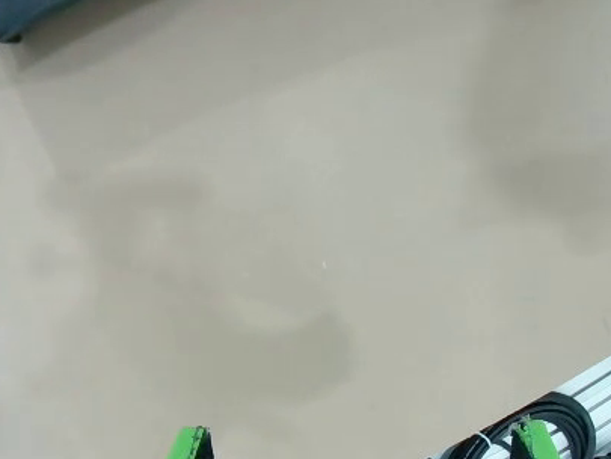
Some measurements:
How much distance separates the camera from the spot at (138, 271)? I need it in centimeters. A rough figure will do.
Approximately 28 centimeters.
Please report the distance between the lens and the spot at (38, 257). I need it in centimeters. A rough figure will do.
Approximately 27 centimeters.
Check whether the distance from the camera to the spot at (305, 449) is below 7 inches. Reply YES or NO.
NO.
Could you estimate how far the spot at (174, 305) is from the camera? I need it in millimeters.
Approximately 282 millimeters.
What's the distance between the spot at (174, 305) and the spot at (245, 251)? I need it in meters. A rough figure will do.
Approximately 0.05 meters.
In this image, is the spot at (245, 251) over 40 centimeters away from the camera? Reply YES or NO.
NO.
